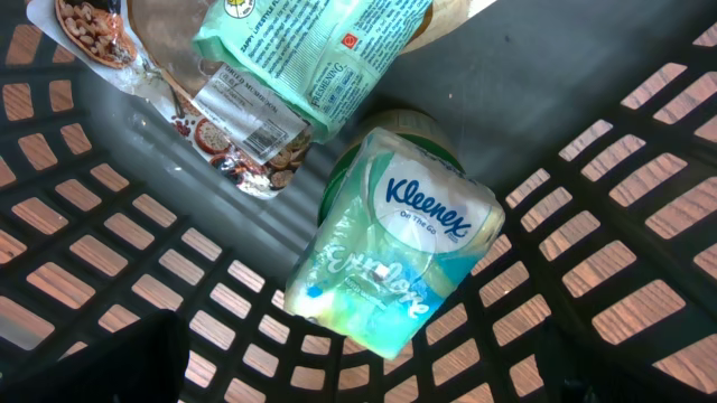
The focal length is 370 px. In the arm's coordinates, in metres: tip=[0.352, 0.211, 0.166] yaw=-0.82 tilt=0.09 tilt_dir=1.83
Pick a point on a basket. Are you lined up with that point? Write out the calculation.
Basket: at (118, 252)
Going straight down, the gripper lands at: (364, 264)
Offset right in the picture ≈ -0.135 m
Offset up in the picture ≈ -0.037 m (measured parallel to the ground, though from here the point appears above the landing spot)
Picture right, in the arm's axes = (cos(yaw), sin(yaw)) = (cos(-0.82), sin(-0.82)) = (0.682, -0.731)
Picture up, in the arm's axes = (-sin(yaw), cos(yaw)) = (0.731, 0.682)
Move = offset right * picture right + offset up * picture up = -0.135 * (0.682, -0.731) + (-0.037) * (0.731, 0.682) = (-0.119, 0.073) m
Goal = tip + move = (0.352, 0.211) + (-0.119, 0.073) = (0.233, 0.284) m
Length of the move = sqrt((-0.119)^2 + 0.073^2) = 0.140 m
Lined up (within 0.02 m)? 0.140 >= 0.02, so no
